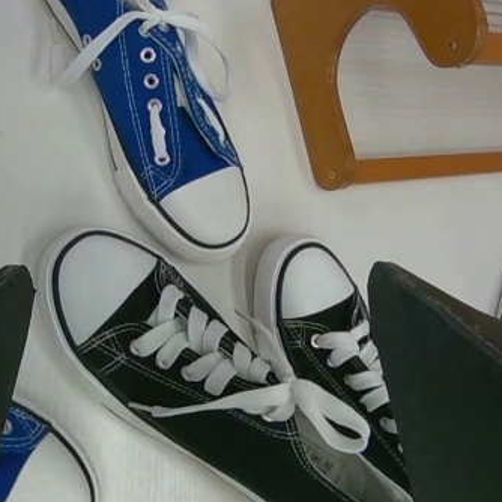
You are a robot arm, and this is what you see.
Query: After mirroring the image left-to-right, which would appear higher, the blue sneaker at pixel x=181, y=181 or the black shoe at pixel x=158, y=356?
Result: the blue sneaker
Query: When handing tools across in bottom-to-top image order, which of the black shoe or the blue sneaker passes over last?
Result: the blue sneaker
